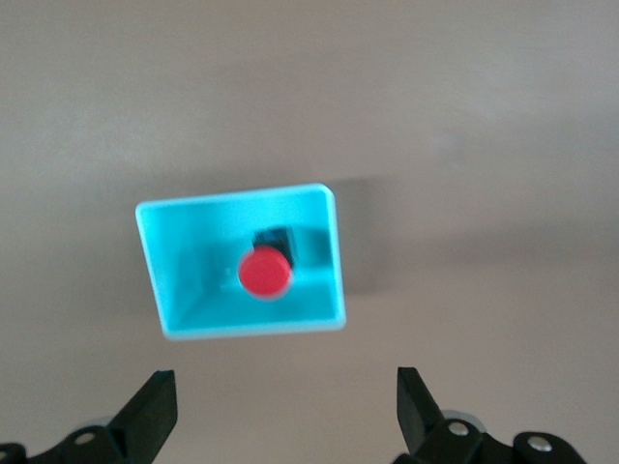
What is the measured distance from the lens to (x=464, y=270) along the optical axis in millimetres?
345

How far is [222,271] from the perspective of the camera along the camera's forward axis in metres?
0.36

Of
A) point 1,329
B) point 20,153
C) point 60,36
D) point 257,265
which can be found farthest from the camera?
point 1,329

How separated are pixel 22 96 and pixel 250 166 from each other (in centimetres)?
20.6

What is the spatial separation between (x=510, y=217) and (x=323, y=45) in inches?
8.57

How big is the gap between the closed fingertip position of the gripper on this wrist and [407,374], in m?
0.05

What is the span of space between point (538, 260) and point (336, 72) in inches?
9.67

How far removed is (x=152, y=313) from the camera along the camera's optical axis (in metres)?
0.37

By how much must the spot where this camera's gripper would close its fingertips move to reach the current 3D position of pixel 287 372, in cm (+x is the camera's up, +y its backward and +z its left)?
(-7.7, -21.8, 1.5)

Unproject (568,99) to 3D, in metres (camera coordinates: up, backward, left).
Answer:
(0.112, -0.302, -0.208)

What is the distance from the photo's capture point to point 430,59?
30.0cm

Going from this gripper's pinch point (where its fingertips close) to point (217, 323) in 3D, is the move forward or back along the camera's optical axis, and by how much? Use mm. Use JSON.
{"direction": "forward", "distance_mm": 152}

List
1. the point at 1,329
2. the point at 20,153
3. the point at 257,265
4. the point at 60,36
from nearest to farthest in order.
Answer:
1. the point at 257,265
2. the point at 60,36
3. the point at 20,153
4. the point at 1,329

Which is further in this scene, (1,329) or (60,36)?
(1,329)

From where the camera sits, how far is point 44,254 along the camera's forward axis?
0.36 m

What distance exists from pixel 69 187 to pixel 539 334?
46.4cm

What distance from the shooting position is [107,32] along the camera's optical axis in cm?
30.6

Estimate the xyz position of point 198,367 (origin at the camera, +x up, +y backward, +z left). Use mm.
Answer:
(-136, -386, 118)

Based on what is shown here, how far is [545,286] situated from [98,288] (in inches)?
16.86

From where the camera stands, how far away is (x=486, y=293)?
1.147 ft

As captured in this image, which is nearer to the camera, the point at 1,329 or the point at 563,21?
the point at 563,21

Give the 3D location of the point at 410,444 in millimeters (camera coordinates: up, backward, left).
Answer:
(-73, -130, -34)

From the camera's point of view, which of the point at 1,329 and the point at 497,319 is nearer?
the point at 497,319

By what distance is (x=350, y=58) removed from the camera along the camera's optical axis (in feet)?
0.99

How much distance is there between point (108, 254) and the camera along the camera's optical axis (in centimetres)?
35.8

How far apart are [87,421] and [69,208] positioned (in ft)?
0.79

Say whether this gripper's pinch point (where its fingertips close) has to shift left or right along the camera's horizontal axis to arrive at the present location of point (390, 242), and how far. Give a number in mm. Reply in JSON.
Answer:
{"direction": "right", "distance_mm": 81}
